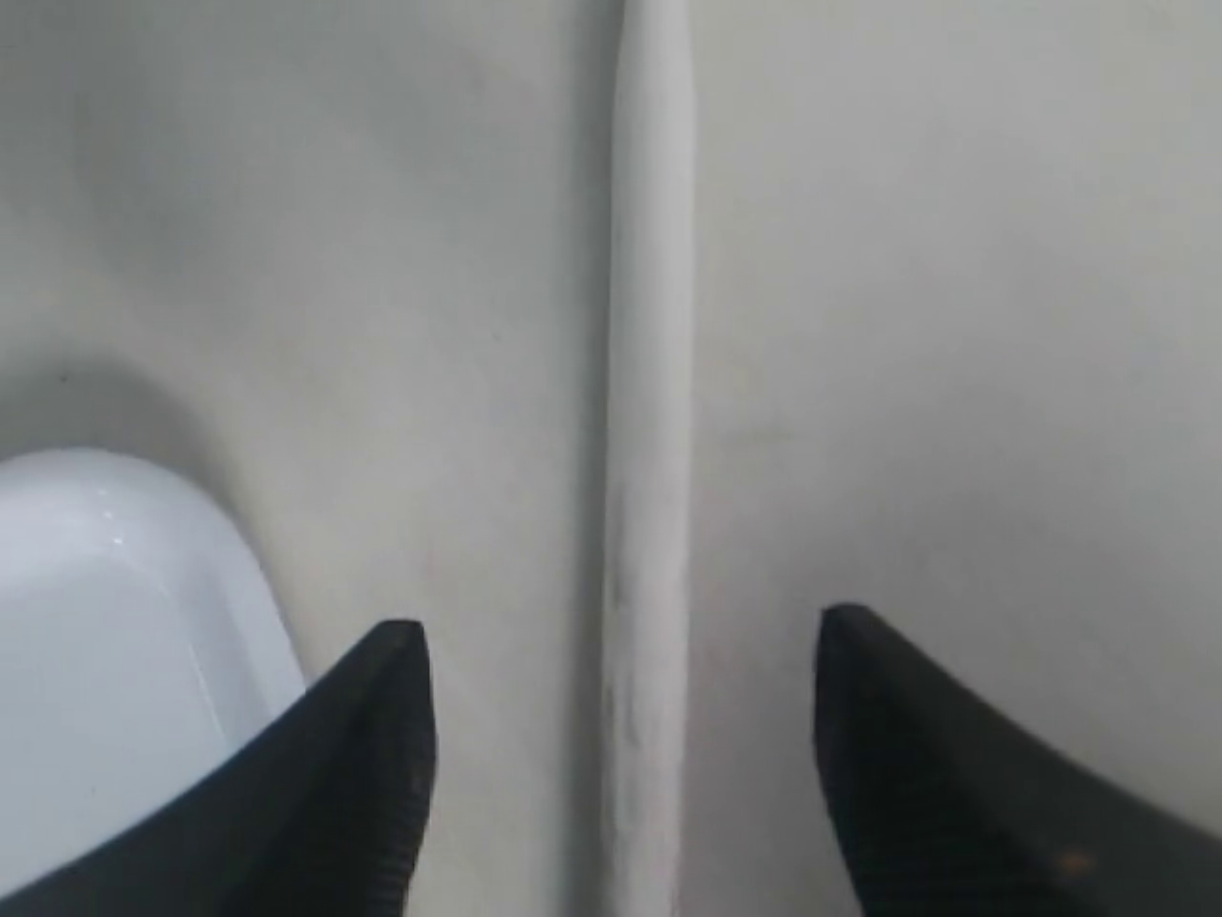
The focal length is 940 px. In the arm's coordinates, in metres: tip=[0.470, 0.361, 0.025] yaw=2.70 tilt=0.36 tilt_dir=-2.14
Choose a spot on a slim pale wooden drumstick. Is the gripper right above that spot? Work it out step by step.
Slim pale wooden drumstick: pixel (650, 384)
Spot straight below the gripper: (598, 606)
Offset right in the picture ~ 0.010 m
Offset up in the picture ~ 0.040 m
Picture right, in the arm's axes = (cos(yaw), sin(yaw)) = (cos(2.70), sin(2.70)) = (-0.904, 0.427)
Picture up, in the arm's axes = (-sin(yaw), cos(yaw)) = (-0.427, -0.904)
Move = offset right * picture right + offset up * picture up = 0.010 * (-0.904, 0.427) + 0.040 * (-0.427, -0.904) = (-0.026, -0.032) m
Target = tip + move = (0.470, 0.361) + (-0.026, -0.032) = (0.444, 0.329) m
Length of the move = sqrt((-0.026)**2 + (-0.032)**2) = 0.041 m
Lined up (within 0.02 m)? 0.041 >= 0.02, so no
